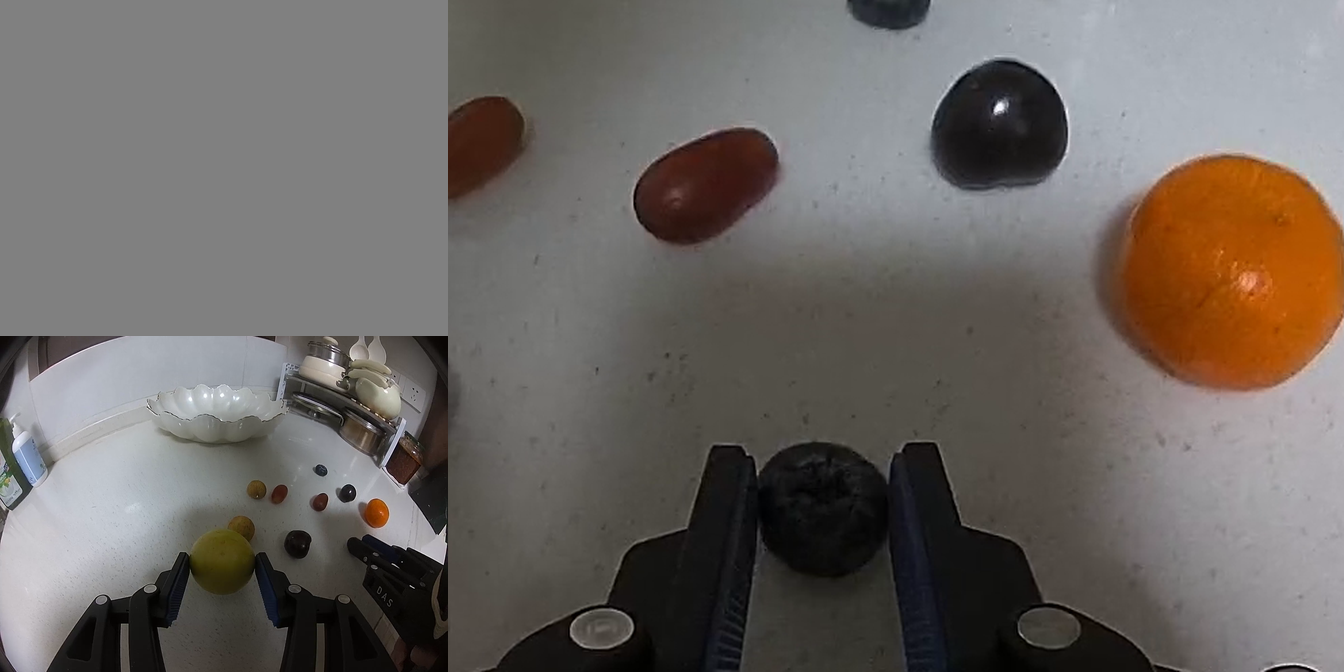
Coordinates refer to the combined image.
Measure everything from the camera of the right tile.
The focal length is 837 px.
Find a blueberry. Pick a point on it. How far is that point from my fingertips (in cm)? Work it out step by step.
Where the fingertips would meet: pixel (828, 476), depth ≈ 12.9 cm
Blueberry: pixel (822, 509), depth ≈ 11.1 cm
Forward = object depth - fingertip depth = 11.1 - 12.9 = -1.8 cm
Right of the fingertips ≈ -0.1 cm
Down from the fingertips ≈ 0.0 cm
Total distance = sqrt(forward^2 + right^2 + down^2) = sqrt((-1.8)^2 + (-0.1)^2 + 0.0^2) = 1.8 cm
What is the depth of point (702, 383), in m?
0.153
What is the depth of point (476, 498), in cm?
13.8
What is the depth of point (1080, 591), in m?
0.127
